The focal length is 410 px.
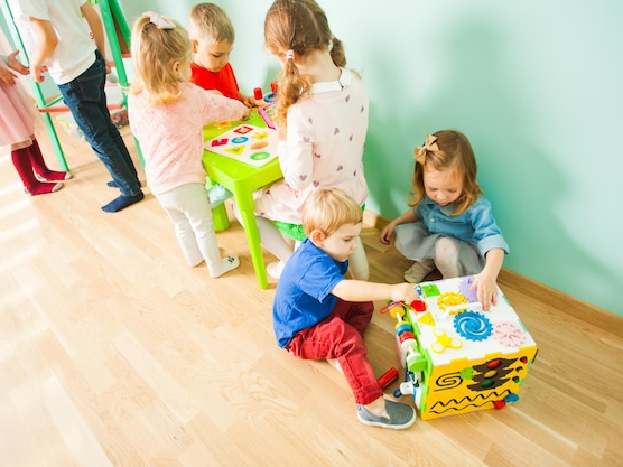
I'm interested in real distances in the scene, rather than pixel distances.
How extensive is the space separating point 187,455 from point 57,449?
37 centimetres

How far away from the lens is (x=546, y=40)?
98 centimetres

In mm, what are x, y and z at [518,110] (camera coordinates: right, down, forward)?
(563, -335, 1108)

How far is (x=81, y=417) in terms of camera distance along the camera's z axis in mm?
1199

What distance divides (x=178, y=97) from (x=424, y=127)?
2.59 feet

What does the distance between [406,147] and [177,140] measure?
0.77 meters

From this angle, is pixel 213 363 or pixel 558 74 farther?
pixel 213 363

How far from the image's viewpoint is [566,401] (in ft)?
3.61

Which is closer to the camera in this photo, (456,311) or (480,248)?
(456,311)

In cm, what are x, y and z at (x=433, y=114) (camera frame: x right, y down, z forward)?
(39, -38, 130)

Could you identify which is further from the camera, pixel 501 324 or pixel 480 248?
pixel 480 248

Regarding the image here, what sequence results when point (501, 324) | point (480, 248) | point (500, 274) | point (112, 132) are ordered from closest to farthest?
point (501, 324)
point (480, 248)
point (500, 274)
point (112, 132)

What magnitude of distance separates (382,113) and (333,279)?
0.71 metres

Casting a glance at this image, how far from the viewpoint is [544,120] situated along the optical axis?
107 cm

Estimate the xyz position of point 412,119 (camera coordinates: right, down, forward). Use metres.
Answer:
(0.34, -0.38, 1.37)

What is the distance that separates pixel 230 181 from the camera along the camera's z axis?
4.16 feet

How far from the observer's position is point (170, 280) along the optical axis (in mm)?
1617

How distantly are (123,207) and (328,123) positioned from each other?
136 centimetres

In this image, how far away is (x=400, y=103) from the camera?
137 centimetres

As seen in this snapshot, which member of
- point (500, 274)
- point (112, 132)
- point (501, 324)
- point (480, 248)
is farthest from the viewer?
point (112, 132)

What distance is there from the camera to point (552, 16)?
947 mm

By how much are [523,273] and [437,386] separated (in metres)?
0.61

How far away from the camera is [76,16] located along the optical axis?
5.58ft
